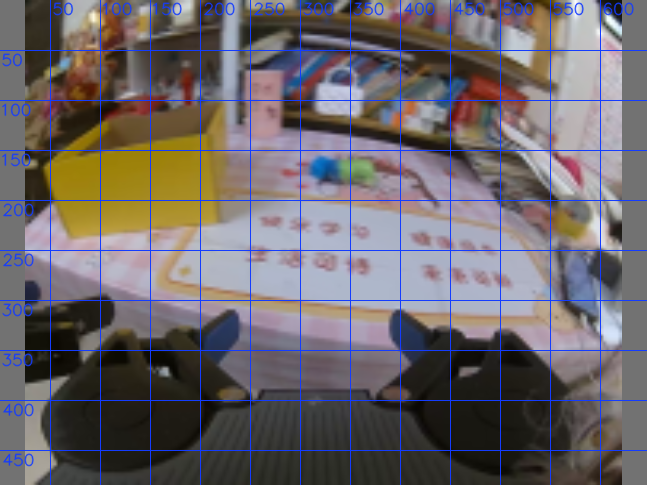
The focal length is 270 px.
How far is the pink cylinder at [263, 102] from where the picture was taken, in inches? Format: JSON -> {"answer_in": 21.6}
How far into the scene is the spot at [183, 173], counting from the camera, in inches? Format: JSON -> {"answer_in": 11.0}
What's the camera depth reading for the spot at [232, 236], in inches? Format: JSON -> {"answer_in": 12.6}
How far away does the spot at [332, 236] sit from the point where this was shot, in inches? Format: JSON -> {"answer_in": 13.2}
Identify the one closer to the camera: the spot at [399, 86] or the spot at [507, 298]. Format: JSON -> {"answer": "spot at [507, 298]"}
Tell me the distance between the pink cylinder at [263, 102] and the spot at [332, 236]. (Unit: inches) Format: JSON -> {"answer_in": 15.6}
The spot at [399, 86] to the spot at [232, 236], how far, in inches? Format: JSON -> {"answer_in": 24.5}
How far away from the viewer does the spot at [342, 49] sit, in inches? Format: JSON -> {"answer_in": 24.0}
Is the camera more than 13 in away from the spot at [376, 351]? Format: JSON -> {"answer": false}
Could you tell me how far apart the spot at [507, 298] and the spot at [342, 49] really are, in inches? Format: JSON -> {"answer_in": 27.5}
